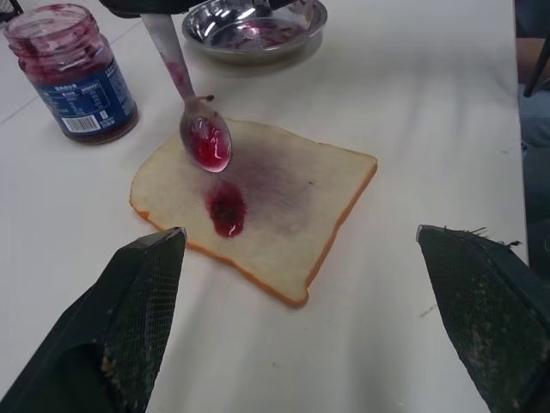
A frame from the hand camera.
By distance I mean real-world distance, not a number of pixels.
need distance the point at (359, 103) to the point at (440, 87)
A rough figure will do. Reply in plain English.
The estimated distance from the point at (440, 87) to the point at (359, 103) is 7 cm.
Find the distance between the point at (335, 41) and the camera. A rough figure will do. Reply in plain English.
The distance from the camera to the point at (335, 41) is 33 cm.
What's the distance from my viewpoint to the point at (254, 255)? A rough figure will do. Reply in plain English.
Measured from the camera, the point at (254, 255) is 18 cm away.
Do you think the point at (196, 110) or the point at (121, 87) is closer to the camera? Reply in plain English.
Of the point at (196, 110) and the point at (121, 87), the lower depth value goes to the point at (196, 110).
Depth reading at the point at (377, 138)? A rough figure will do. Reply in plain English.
The range from the camera to the point at (377, 138) is 24 cm.
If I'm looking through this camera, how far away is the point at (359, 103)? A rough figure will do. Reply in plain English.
The depth of the point at (359, 103) is 27 cm.
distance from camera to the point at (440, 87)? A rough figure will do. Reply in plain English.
The point at (440, 87) has a depth from the camera of 27 cm.
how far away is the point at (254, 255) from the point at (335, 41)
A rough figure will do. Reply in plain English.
A straight line from the point at (335, 41) to the point at (254, 255) would be 25 cm long.
